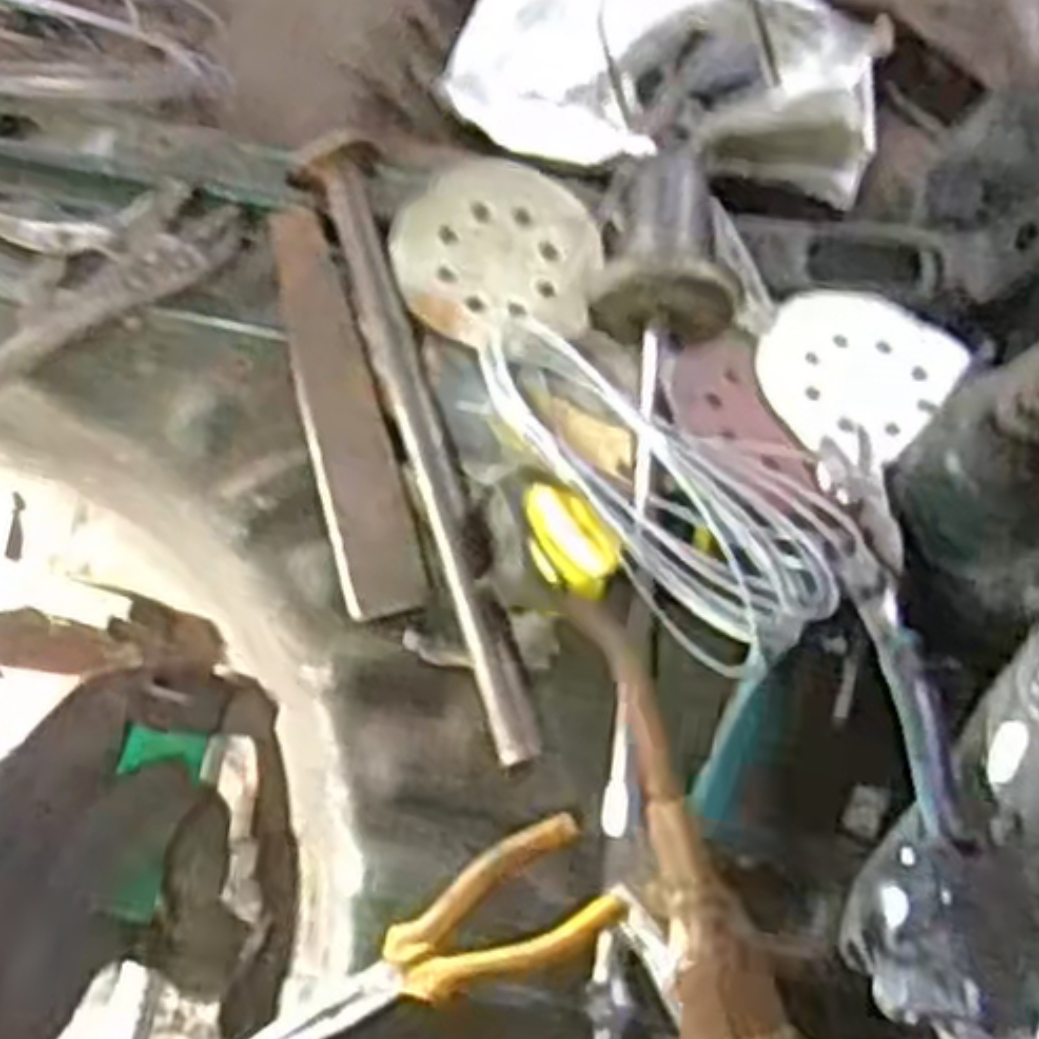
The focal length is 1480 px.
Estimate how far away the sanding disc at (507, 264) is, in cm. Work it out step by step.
Endpoints: (388, 251), (602, 251)
Actual span ≈ 12.2 cm
Apparent span = 602 − 388 = 214 px
Depth = focal length × actual span / apparent span = 1480 × 12.2 / 214 = 84.4 cm
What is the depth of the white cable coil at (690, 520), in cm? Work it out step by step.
Endpoints: (476, 350), (846, 597)
Actual span ≈ 22.8 cm
Apparent span = √((846 − 476)² + (597 − 350)²) = 445 px
Depth = focal length × actual span / apparent span = 1480 × 22.8 / 445 = 75.8 cm
